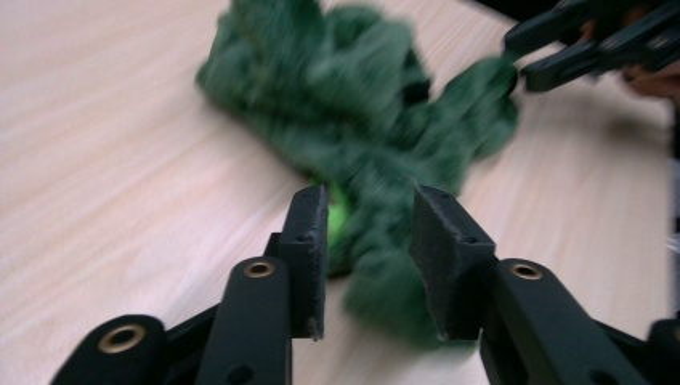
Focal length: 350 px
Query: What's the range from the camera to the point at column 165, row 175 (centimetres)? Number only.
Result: 19.4
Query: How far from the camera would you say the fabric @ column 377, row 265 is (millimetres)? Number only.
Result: 154
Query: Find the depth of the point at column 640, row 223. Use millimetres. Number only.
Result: 245
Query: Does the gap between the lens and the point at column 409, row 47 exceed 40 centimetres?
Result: no
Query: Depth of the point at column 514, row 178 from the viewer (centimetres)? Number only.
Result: 24.6
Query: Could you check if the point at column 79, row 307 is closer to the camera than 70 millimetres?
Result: no
